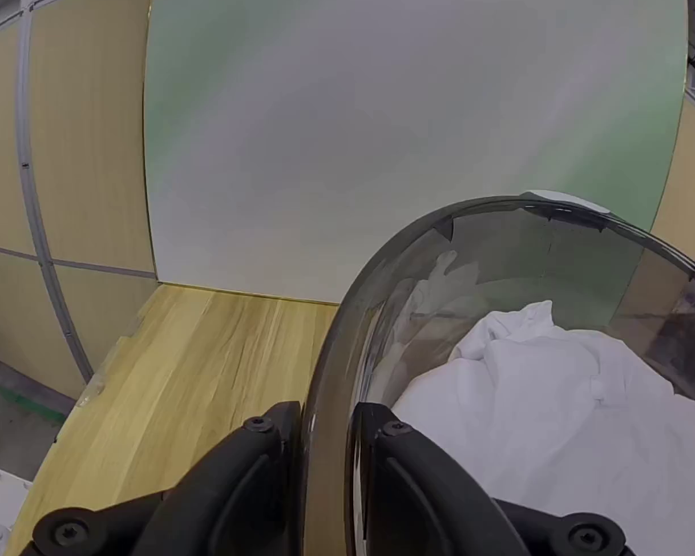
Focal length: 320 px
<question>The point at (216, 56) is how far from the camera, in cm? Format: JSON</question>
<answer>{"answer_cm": 42.6}</answer>
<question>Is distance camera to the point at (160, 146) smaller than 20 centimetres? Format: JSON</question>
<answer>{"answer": false}</answer>
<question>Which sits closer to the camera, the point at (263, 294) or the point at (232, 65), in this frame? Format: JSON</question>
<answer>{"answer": "point at (232, 65)"}</answer>
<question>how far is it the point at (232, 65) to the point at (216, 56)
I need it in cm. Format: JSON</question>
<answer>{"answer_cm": 3.4}</answer>
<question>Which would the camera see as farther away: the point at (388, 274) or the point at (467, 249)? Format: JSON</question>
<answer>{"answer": "point at (467, 249)"}</answer>
